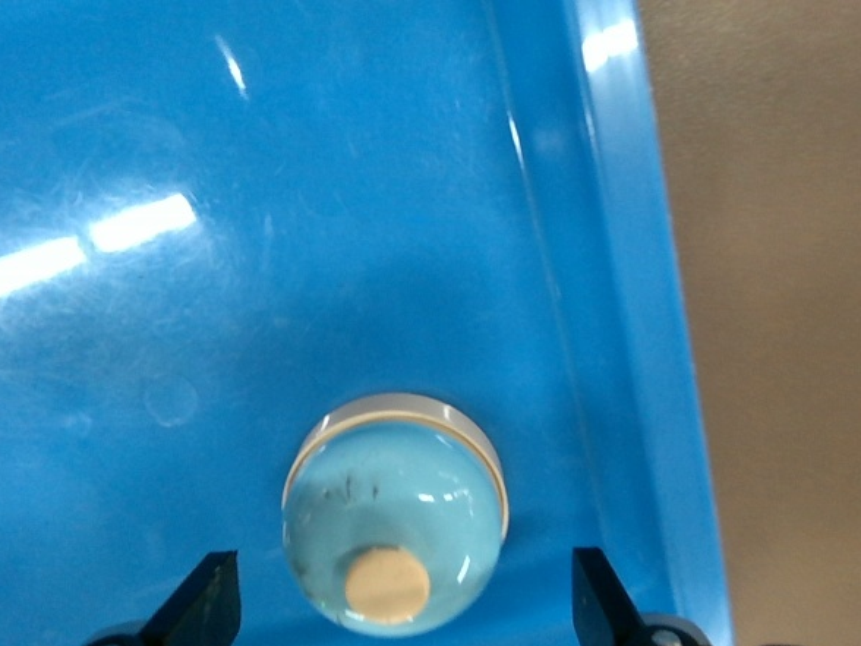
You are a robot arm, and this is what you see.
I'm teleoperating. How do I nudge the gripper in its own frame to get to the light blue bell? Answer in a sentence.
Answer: To land the fingertips on the light blue bell, translate the gripper 0.1cm to the left, 2.3cm up and 2.2cm back.
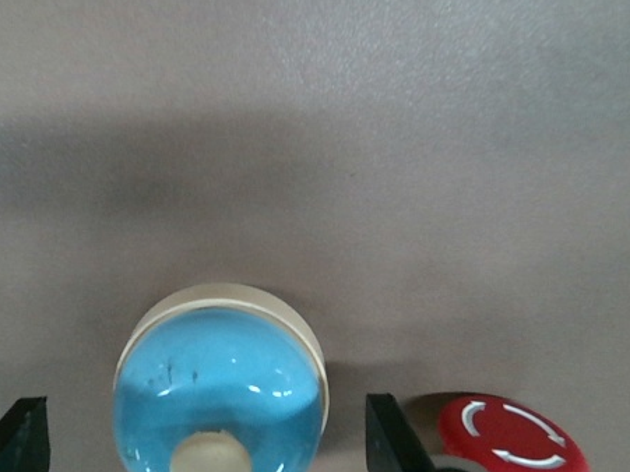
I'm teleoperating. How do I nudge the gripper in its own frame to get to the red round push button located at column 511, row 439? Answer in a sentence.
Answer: To land the fingertips on the red round push button located at column 511, row 439, translate the gripper 8.5cm to the right, 0.2cm down and 1.7cm back.
